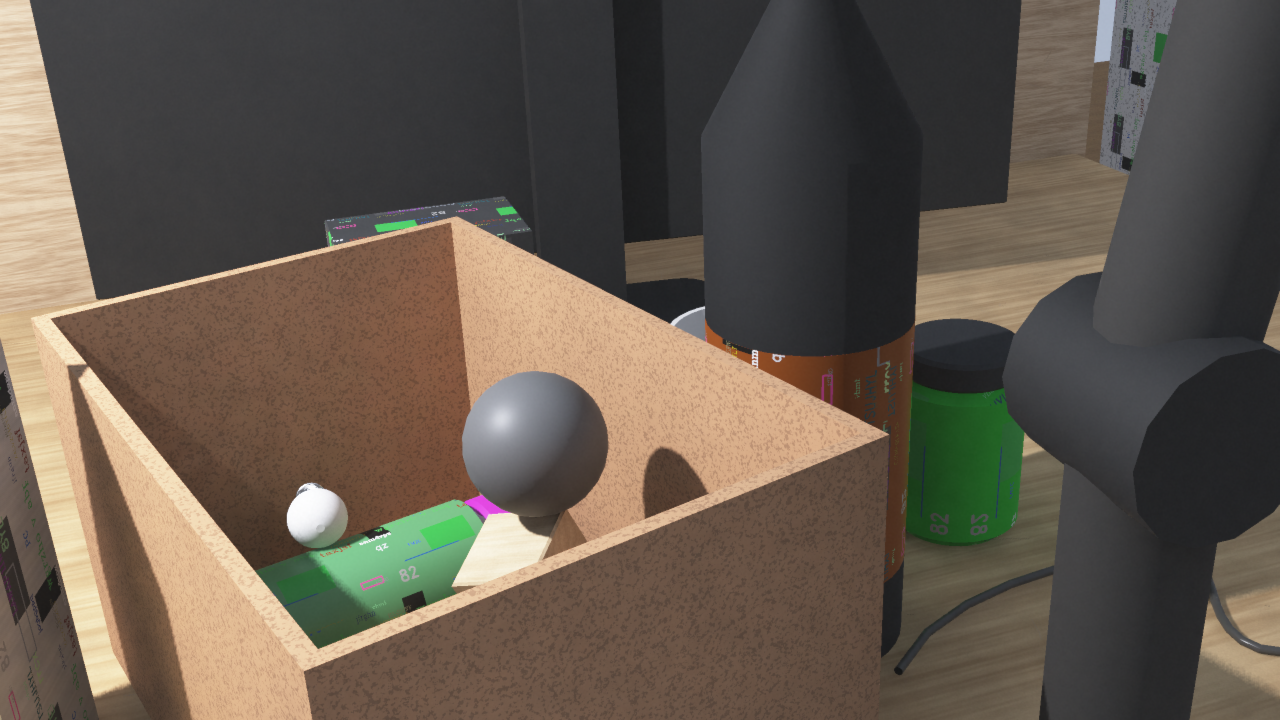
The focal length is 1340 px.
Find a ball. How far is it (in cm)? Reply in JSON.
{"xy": [535, 444], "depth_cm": 48.4}
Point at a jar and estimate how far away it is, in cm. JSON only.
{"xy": [962, 435], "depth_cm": 65.1}
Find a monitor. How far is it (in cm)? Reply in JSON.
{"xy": [454, 119], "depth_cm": 85.1}
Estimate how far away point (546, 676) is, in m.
0.382
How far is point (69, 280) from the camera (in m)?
1.046
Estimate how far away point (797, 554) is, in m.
0.428
